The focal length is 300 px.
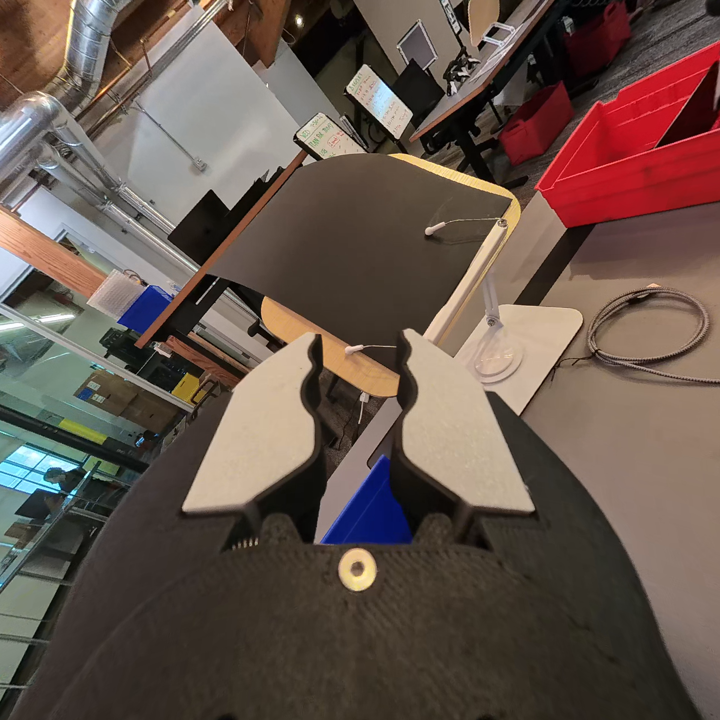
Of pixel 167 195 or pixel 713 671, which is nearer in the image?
pixel 713 671

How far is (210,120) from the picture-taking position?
3690 mm

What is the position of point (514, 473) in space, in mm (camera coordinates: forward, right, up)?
(68, 35, -26)

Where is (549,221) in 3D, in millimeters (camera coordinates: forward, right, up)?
(596, 374, 273)

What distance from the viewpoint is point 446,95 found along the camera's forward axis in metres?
2.397

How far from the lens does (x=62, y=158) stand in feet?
7.772

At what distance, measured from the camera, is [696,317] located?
1.081ft

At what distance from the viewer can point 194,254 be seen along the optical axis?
1.506 meters

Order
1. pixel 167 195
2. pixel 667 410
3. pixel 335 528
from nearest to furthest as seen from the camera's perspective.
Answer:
pixel 667 410 < pixel 335 528 < pixel 167 195

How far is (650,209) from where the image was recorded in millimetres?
440

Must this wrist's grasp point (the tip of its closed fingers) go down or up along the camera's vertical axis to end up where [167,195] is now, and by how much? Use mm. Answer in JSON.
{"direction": "up", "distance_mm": 1971}

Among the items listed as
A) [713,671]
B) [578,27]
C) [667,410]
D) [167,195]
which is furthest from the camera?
[167,195]

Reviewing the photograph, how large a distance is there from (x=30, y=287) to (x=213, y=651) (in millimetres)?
4498

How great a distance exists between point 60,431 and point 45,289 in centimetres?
301.3

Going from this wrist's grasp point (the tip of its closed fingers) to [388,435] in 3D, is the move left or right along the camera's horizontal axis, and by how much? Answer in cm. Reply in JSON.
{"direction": "right", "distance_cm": 5.3}

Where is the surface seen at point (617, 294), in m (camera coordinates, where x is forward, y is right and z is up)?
(0.408, 0.348, 0.088)

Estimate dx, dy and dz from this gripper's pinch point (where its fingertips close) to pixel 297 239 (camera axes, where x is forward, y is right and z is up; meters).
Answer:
(0.319, -0.096, 0.174)

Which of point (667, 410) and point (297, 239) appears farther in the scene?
point (297, 239)

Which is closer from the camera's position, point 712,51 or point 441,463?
point 441,463

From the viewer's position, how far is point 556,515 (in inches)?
2.37

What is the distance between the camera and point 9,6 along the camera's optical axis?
238.3 centimetres

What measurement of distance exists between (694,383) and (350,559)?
1.361 feet

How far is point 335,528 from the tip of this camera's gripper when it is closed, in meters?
0.326

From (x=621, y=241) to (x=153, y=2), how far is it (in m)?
4.724

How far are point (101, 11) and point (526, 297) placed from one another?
3.453 meters

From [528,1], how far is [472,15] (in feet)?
3.191

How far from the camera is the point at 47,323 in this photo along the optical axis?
126.00 inches
